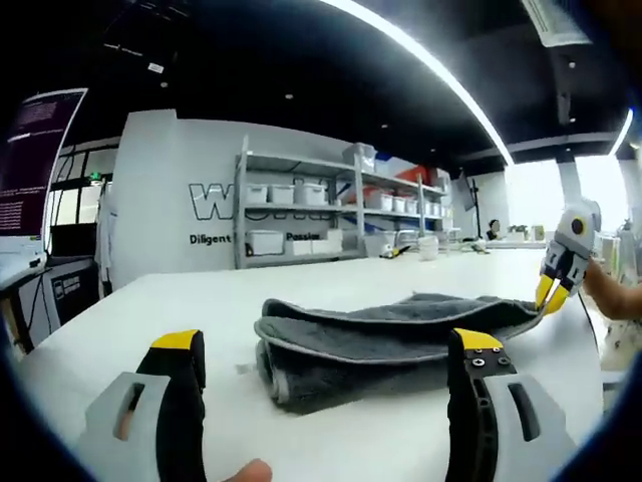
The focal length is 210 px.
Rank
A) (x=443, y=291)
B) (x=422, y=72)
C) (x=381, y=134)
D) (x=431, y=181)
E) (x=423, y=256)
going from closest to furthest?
(x=443, y=291), (x=423, y=256), (x=422, y=72), (x=381, y=134), (x=431, y=181)

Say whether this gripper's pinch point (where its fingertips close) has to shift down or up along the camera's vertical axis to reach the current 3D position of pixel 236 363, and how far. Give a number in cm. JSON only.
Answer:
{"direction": "down", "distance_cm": 9.7}

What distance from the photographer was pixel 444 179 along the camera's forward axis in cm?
432.4

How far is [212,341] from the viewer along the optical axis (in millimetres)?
252

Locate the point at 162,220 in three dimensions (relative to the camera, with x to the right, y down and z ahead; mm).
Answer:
(-1944, -230, 1984)

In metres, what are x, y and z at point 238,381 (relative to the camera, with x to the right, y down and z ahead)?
(-0.091, 0.148, 0.174)

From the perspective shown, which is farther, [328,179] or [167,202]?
[328,179]

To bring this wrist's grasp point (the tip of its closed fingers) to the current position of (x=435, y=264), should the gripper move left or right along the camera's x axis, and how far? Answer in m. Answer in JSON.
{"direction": "right", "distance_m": 0.543}

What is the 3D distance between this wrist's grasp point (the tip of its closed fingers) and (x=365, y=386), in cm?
11.0

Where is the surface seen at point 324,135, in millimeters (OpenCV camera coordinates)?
(-5, -1722, 3210)

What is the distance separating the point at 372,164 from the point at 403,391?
10.433 ft

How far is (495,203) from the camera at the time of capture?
173.66 inches

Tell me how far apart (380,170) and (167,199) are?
3065 millimetres

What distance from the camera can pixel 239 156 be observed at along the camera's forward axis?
8.158 feet

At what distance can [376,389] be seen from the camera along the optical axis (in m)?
0.165

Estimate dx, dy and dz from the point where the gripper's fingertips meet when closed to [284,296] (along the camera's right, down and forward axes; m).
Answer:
(-0.099, 0.093, 0.390)

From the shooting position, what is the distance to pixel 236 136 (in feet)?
8.235

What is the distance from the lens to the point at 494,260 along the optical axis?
0.855 meters

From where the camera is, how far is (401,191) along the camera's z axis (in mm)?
4078

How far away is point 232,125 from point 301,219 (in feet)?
5.657

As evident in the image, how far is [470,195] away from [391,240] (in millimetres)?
1414

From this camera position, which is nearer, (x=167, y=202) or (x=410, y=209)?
(x=167, y=202)

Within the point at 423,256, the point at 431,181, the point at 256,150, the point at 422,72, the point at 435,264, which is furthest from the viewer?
the point at 431,181

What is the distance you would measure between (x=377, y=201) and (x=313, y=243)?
129.1 centimetres

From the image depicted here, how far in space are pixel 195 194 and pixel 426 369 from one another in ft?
9.101

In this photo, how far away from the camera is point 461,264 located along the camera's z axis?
860 millimetres

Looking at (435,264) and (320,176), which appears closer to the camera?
(435,264)
